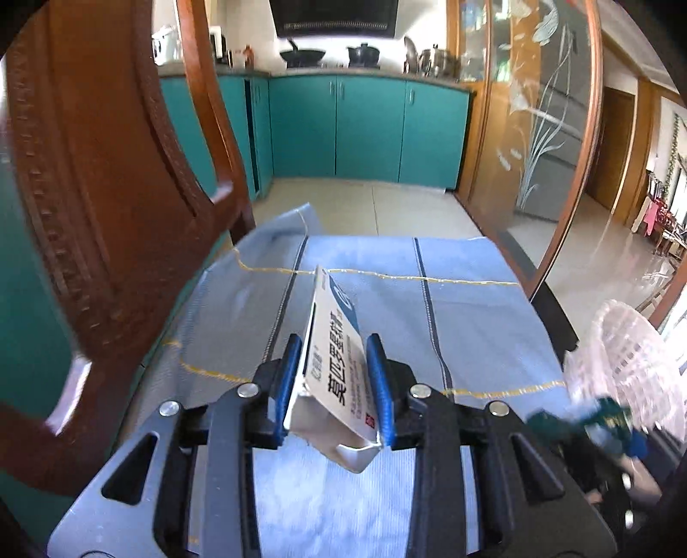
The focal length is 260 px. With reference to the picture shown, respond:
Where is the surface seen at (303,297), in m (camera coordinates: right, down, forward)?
(-0.032, 0.024, 0.292)

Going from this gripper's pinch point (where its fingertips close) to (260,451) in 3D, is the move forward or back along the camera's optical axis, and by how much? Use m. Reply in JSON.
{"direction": "forward", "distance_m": 0.030}

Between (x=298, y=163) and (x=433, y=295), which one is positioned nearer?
(x=433, y=295)

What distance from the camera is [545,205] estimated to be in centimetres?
73.9

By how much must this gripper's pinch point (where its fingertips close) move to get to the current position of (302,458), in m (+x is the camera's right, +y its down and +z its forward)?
(-0.022, 0.099, 0.028)

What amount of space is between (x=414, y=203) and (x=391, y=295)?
54.46 inches

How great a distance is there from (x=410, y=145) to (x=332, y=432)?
68.61 inches

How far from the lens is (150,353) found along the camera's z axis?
177 millimetres

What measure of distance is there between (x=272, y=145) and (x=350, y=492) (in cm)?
177.7

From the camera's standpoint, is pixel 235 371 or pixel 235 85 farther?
pixel 235 85

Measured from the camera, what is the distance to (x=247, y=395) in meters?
0.07

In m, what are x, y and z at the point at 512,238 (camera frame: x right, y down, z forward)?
(0.822, -0.172, 0.996)

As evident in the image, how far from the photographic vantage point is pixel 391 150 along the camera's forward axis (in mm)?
1526

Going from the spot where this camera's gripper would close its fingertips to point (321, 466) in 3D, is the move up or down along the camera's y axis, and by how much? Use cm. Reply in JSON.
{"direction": "down", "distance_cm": 10.2}

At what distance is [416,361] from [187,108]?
37.22 inches

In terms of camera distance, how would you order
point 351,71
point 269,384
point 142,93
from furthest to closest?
1. point 351,71
2. point 142,93
3. point 269,384

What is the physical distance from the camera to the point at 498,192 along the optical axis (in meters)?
1.10

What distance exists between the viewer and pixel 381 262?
33.8 cm

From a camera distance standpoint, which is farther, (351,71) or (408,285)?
(351,71)

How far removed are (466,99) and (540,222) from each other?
101.1 cm

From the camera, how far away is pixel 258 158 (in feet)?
4.32

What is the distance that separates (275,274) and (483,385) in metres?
0.26

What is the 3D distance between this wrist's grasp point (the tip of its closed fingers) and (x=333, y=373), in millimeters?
46

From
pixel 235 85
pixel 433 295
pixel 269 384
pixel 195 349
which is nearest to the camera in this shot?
pixel 269 384

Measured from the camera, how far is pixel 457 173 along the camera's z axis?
5.156 ft

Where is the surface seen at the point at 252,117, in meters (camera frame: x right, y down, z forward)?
(-0.405, -0.797, 1.114)

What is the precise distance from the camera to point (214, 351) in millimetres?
231
